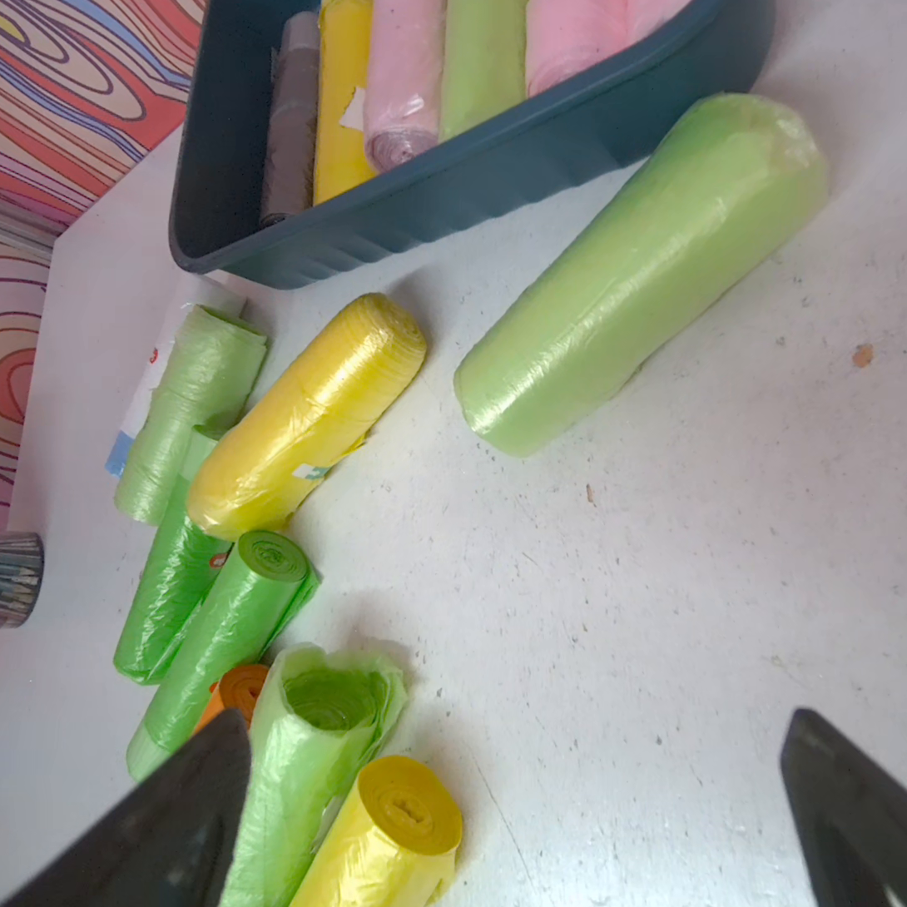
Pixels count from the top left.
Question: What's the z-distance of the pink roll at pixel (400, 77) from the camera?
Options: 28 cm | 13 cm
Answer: 28 cm

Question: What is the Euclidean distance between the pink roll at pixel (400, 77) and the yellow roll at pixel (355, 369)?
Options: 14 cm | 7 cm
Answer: 14 cm

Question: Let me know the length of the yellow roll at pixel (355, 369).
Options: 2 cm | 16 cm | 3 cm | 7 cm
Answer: 16 cm

